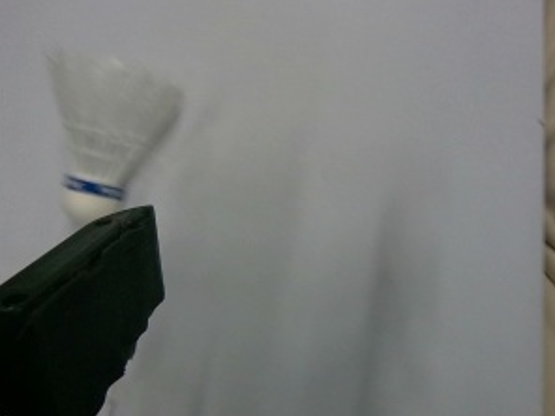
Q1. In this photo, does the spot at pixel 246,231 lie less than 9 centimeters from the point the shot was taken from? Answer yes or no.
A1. no

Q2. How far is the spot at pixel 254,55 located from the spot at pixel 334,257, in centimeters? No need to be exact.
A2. 13 centimeters

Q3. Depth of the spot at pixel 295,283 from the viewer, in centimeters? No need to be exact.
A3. 20 centimeters

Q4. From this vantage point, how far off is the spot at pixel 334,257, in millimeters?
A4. 200 millimeters

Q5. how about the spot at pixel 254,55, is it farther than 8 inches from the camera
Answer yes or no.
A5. yes

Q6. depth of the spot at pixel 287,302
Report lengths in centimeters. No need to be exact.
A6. 20 centimeters

